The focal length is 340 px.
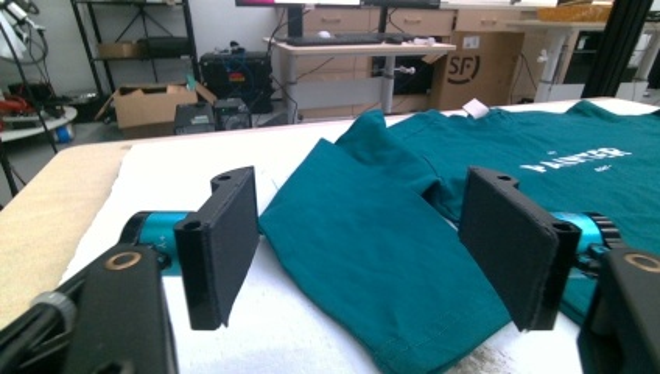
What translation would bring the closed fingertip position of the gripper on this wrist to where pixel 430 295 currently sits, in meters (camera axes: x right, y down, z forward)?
(0.043, 0.050, 0.064)

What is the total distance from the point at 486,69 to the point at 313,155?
257.6 centimetres

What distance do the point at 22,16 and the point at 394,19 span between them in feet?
7.84

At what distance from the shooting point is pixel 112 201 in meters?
0.27

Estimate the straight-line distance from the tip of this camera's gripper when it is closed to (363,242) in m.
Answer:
0.11

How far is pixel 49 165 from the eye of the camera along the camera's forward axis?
35.9 centimetres

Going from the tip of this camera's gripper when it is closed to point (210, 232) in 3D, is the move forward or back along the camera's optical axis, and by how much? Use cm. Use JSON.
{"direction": "back", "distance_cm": 4.0}

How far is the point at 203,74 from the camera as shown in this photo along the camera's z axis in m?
2.59

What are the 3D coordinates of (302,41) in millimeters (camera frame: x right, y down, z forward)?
(-132, -702, 1624)

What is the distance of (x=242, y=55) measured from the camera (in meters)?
2.59

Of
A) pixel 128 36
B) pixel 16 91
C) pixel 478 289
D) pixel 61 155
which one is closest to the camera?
pixel 478 289

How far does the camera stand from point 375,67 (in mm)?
2681

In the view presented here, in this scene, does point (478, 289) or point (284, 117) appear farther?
point (284, 117)

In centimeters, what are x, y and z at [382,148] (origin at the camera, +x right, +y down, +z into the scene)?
(4.8, -3.5, 31.2)

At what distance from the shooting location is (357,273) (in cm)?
19.3

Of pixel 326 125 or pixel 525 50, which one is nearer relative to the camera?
pixel 326 125

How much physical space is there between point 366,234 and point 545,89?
7.764ft

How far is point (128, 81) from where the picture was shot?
2794 mm

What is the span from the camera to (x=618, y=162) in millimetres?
331

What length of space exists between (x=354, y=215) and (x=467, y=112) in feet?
0.94

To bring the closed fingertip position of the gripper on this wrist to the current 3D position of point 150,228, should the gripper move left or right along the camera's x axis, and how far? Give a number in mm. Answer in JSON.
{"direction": "left", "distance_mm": 54}

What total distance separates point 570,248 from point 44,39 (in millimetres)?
3371

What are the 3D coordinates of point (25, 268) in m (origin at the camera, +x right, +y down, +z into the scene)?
(-0.192, 0.051, 0.212)

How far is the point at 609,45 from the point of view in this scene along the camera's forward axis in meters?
1.21

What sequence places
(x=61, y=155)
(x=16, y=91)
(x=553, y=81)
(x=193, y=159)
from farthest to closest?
(x=16, y=91) → (x=553, y=81) → (x=61, y=155) → (x=193, y=159)

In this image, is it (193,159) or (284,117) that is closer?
(193,159)

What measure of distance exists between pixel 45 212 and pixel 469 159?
0.38 m
